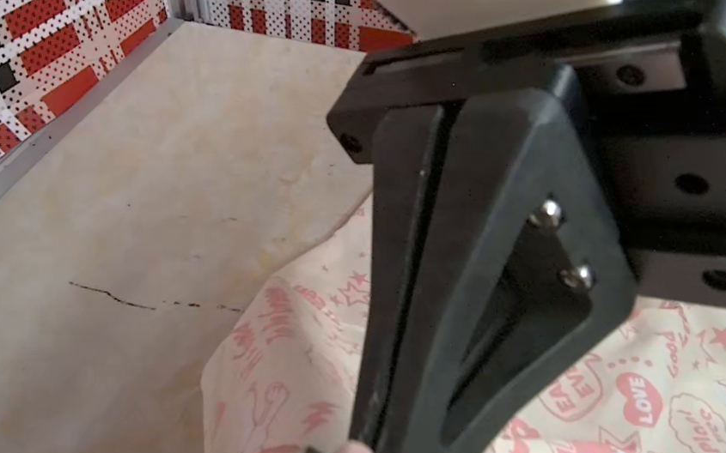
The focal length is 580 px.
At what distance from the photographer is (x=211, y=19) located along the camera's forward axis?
0.741 meters

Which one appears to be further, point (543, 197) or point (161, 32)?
point (161, 32)

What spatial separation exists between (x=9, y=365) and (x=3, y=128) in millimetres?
253

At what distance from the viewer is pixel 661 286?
14.3cm

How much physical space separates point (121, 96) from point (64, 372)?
0.945 ft

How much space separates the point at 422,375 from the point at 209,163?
0.411 metres

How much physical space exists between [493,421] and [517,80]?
69 mm

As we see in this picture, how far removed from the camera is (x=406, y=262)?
0.124 metres

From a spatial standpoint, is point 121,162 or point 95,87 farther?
point 95,87

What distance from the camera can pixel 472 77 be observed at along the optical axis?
0.133m

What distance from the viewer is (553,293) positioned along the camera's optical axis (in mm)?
140

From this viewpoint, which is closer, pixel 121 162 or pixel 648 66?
pixel 648 66

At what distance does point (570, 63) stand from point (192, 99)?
19.10 inches

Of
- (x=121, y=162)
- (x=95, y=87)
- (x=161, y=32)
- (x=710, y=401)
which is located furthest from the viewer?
(x=161, y=32)

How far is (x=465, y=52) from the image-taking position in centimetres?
14.0

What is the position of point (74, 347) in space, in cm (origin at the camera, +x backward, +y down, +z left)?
(-36.2, 6.9, 17.8)

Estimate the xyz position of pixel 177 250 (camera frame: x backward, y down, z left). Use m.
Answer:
(-0.420, 0.015, 0.134)

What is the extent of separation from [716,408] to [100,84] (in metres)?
0.589

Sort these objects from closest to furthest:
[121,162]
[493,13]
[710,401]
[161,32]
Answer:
1. [493,13]
2. [710,401]
3. [121,162]
4. [161,32]

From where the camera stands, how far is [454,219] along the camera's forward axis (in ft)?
0.390

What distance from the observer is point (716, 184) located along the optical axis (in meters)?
0.122

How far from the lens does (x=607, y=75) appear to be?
4.74 inches

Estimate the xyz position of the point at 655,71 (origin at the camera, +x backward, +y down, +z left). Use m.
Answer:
(-0.115, -0.030, -0.059)
